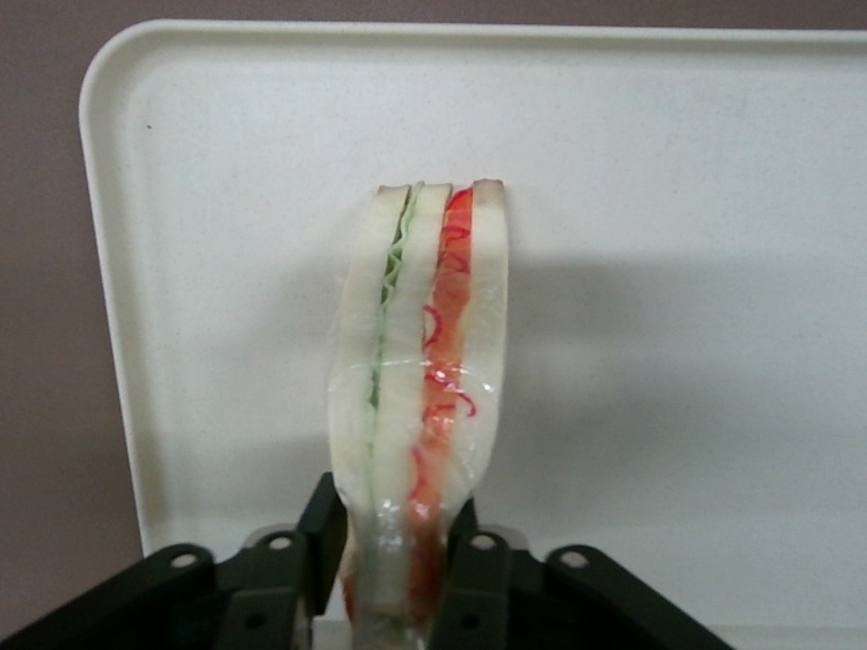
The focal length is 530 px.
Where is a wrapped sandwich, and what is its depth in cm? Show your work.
Position in the image: (420, 381)
Edges: (328, 405), (498, 421)
Size in the image = sqrt((498 - 328)^2 + (421 - 405)^2) = 171 px
Actual size ≈ 4.8 cm
Distance = focal length * actual size / size in the image = 530 * 4.8 / 171 = 14.9 cm
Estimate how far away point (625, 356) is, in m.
0.210
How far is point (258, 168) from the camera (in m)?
0.192
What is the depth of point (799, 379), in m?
0.212
